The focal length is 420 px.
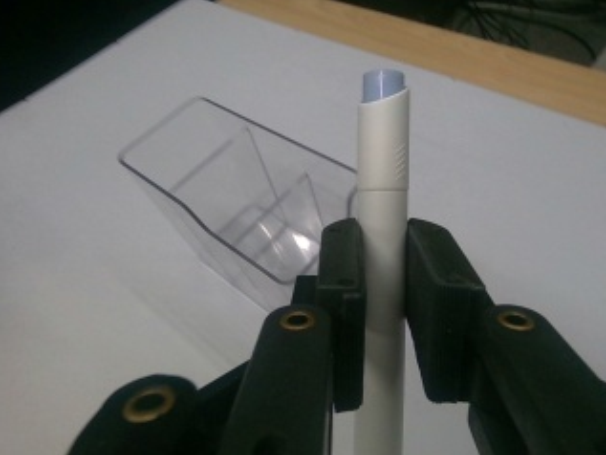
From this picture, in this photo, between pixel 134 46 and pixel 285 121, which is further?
pixel 134 46

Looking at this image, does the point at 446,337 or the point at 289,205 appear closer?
the point at 446,337

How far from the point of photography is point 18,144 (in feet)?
1.479

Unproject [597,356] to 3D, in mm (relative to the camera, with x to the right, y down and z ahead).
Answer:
(162, 71, 215)

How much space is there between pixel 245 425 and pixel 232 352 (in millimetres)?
223

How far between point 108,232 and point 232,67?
0.227 m

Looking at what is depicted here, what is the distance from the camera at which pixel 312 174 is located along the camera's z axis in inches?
8.85

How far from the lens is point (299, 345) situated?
0.063m

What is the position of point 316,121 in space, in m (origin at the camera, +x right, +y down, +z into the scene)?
(0.013, -0.097, 0.381)

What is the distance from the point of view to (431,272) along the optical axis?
7.5 centimetres

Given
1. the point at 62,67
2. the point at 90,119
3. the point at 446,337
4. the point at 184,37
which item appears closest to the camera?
the point at 446,337

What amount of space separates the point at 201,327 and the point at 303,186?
121 millimetres

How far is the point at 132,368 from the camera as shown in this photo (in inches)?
10.70

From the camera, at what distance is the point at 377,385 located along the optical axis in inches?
3.63

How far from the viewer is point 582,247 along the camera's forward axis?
0.253 meters

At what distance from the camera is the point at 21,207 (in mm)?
389

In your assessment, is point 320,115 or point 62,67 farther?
point 62,67

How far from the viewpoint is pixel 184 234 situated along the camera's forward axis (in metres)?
0.276

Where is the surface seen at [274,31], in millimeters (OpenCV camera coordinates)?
(-33, -232, 495)

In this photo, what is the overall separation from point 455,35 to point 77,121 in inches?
16.49

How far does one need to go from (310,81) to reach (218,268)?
0.235 meters

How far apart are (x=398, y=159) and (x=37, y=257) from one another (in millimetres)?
353

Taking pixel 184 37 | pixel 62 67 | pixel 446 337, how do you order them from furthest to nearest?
pixel 62 67
pixel 184 37
pixel 446 337
